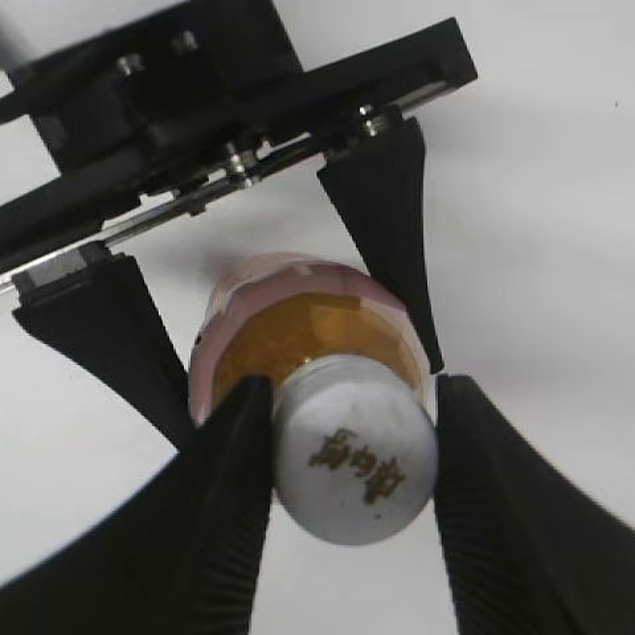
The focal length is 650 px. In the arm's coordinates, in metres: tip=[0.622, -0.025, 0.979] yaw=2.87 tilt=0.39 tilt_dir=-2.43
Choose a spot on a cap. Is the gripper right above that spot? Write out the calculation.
Cap: at (359, 457)
Going straight down, the gripper lands at: (356, 429)
Gap right in the image ≈ -0.003 m
Gap up in the image ≈ -0.001 m
Image right, in the arm's axes = (cos(yaw), sin(yaw)) = (cos(2.87), sin(2.87)) = (-0.963, 0.268)
Image up, in the arm's axes = (-sin(yaw), cos(yaw)) = (-0.268, -0.963)
Move = gap right × image right + gap up × image up = -0.003 × (-0.963, 0.268) + (-0.001) × (-0.268, -0.963) = (0.003, 0.000) m
Target = tip + move = (0.622, -0.025) + (0.003, 0.000) = (0.625, -0.025) m
Length of the move = √(0.003² + 0.000²) = 0.003 m
Lined up (within 0.02 m)? 0.003 < 0.02, so yes
